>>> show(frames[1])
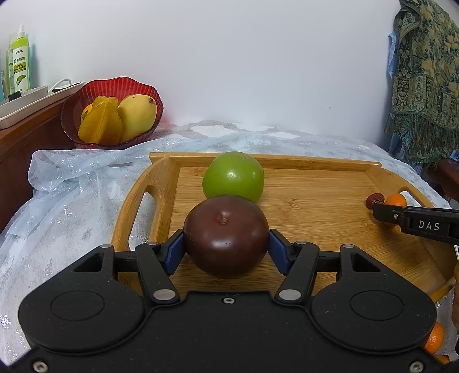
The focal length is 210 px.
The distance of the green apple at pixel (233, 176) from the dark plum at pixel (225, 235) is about 7 cm.
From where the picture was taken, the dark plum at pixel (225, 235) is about 12 cm away.
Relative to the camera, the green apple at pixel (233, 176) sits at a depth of 18 cm.
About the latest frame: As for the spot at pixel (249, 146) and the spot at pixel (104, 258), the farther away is the spot at pixel (249, 146).
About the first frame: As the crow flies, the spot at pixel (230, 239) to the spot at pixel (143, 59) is 52 cm.
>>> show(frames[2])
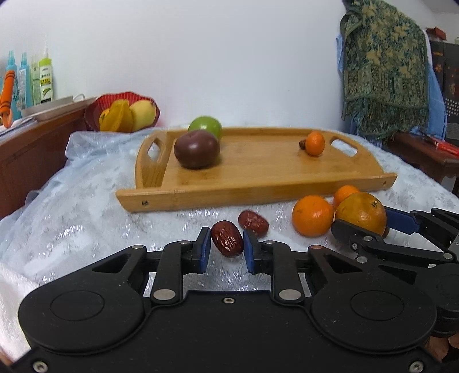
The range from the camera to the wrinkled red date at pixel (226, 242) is 15 cm.
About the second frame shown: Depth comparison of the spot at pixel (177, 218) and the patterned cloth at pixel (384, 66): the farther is the patterned cloth at pixel (384, 66).
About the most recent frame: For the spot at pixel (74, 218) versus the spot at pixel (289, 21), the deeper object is the spot at pixel (289, 21).
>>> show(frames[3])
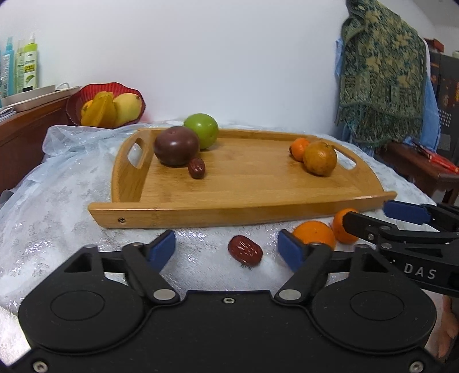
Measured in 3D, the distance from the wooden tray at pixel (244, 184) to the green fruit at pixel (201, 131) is 11 cm.
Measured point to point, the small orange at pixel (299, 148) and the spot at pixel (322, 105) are 54 cm apart.
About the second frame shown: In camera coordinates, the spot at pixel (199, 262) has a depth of 10 cm.
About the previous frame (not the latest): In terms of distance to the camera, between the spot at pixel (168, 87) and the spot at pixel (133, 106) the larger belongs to the spot at pixel (168, 87).
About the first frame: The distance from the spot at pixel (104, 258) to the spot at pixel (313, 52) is 62 cm.
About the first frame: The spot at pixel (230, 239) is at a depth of 12 cm.
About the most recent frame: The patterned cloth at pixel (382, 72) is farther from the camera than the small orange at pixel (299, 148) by 26 cm.
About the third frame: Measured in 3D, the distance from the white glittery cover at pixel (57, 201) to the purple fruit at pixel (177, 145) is 18 cm.
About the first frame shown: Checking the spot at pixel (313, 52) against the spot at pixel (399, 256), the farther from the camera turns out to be the spot at pixel (313, 52).
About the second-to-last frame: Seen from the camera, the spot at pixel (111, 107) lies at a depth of 45 cm.
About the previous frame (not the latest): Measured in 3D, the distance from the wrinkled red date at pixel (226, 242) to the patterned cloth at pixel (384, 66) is 93 cm.
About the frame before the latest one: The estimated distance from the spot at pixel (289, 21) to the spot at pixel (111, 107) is 66 cm.
